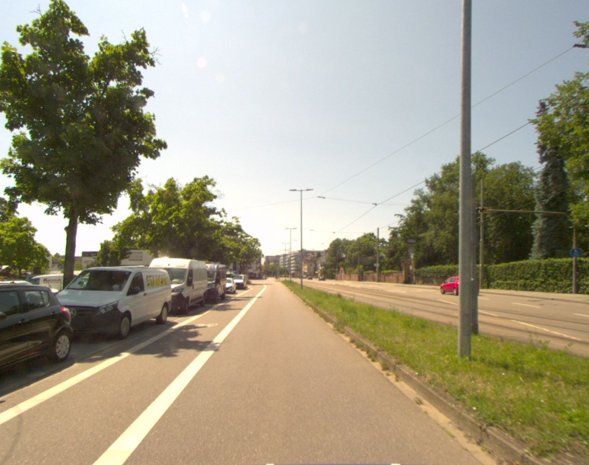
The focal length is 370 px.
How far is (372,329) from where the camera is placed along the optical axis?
9473 millimetres

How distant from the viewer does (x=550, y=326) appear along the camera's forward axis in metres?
12.9

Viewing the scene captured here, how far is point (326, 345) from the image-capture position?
8.55 m

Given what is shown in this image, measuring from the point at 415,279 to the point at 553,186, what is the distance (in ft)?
84.4

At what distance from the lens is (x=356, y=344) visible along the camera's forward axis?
804 cm

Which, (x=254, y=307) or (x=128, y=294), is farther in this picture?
(x=254, y=307)

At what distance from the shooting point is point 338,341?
916cm

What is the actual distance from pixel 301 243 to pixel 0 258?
3794cm

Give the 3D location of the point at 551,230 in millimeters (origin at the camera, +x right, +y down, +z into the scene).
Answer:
(20027, 30, 30849)

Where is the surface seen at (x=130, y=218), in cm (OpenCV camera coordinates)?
(-986, -82, 2183)

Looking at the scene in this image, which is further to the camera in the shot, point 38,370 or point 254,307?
point 254,307

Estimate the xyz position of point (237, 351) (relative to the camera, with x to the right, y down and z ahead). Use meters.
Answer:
(-1.30, 2.68, 8.00)

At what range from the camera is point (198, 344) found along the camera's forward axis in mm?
8883

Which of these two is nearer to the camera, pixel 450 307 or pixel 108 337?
pixel 108 337

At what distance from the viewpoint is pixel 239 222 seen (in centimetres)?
3134

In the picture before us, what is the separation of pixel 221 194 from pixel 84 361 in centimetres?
2313

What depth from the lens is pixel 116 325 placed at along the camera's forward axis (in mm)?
8576

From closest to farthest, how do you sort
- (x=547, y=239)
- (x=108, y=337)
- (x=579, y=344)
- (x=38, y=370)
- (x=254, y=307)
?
(x=38, y=370) → (x=108, y=337) → (x=579, y=344) → (x=254, y=307) → (x=547, y=239)

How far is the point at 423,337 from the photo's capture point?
868cm

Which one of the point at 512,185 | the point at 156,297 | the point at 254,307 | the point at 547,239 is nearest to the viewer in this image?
the point at 156,297

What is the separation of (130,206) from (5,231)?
34.7 metres

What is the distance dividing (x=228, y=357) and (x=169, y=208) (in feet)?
51.6

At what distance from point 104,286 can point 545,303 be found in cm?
2276
